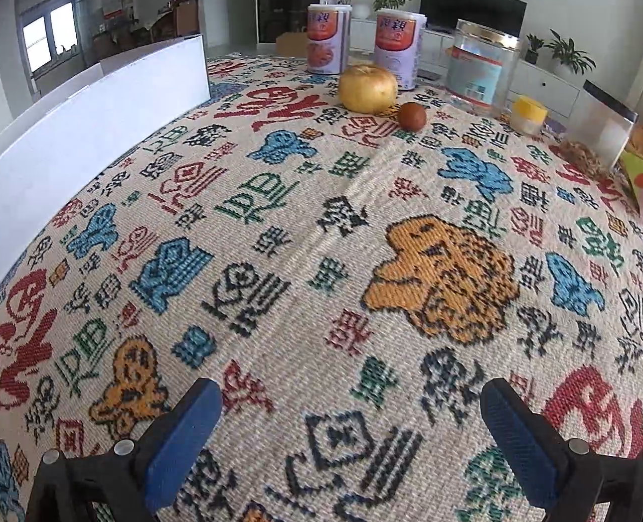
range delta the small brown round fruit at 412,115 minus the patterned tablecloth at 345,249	9 cm.
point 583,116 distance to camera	25 cm.
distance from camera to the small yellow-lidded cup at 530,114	29 cm.
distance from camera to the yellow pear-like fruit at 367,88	28 cm.
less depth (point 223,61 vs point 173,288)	Point 173,288.
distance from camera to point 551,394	12 cm.
